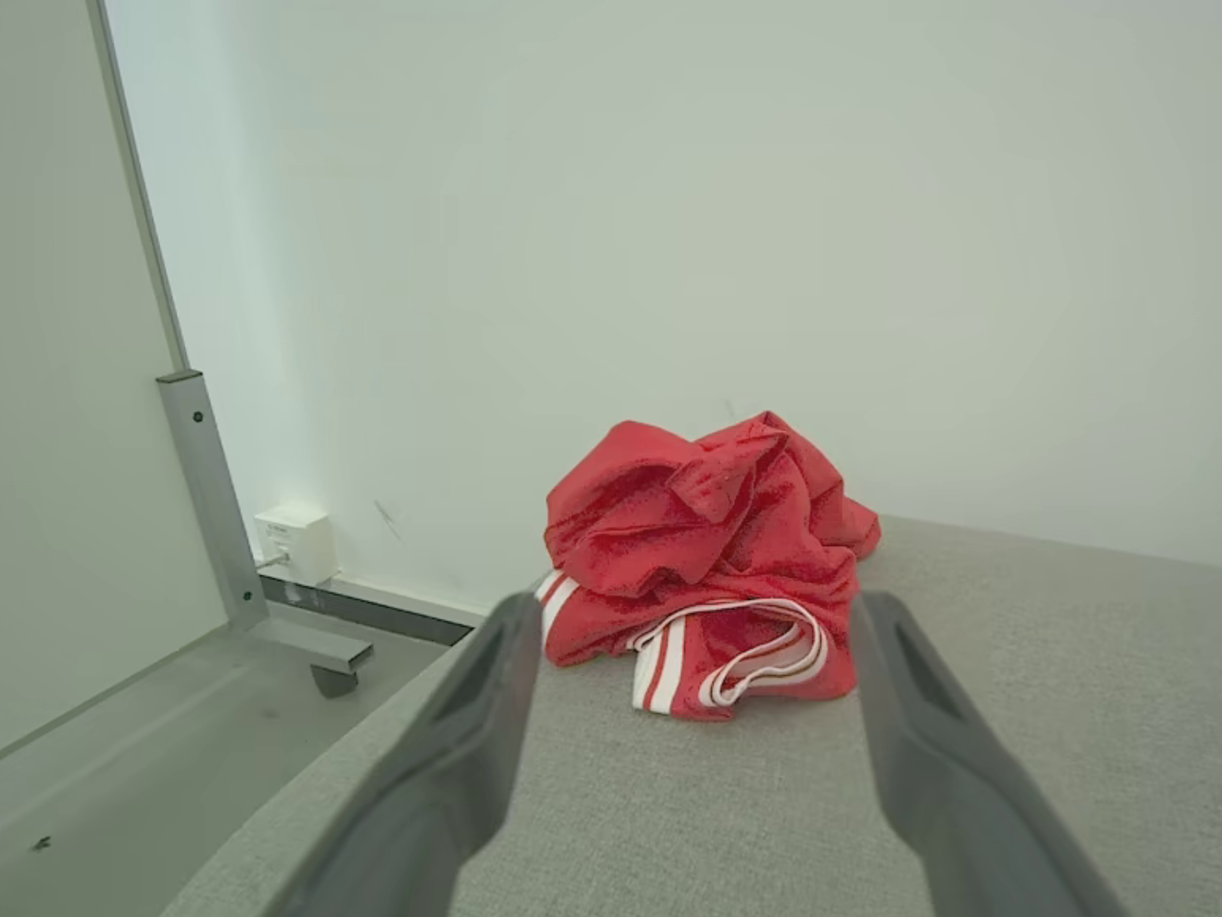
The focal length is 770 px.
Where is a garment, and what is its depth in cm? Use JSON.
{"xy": [703, 563], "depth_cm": 33.5}
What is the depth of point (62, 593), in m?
0.740
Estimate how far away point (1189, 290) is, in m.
0.560
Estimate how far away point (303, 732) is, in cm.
87.1
